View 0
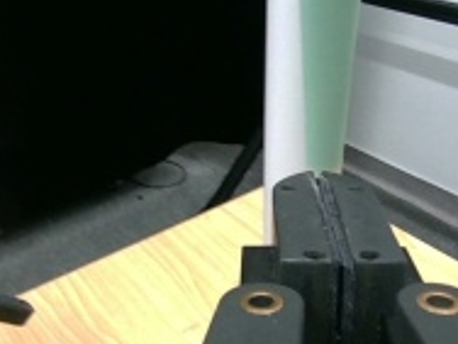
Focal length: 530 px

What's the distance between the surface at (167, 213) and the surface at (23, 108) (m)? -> Roughly 0.54m
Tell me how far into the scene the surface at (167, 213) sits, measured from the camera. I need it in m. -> Roughly 1.77m
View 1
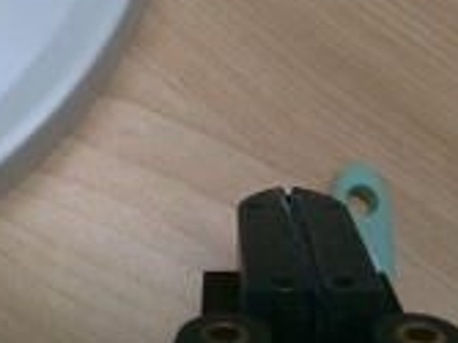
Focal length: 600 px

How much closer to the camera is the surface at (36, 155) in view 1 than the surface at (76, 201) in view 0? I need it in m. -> 1.71m
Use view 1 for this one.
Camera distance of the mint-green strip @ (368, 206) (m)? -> Roughly 0.14m
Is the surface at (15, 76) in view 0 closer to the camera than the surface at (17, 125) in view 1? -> No
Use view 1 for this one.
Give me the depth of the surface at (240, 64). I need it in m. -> Roughly 0.15m
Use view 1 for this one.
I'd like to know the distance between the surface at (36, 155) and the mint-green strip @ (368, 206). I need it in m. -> Roughly 0.08m
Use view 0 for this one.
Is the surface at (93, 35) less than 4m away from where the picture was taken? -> Yes
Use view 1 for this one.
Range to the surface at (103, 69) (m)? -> Roughly 0.14m
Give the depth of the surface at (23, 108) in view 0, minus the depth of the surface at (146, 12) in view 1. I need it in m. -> 1.37m
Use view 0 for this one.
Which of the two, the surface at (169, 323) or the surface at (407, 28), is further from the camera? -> The surface at (407, 28)
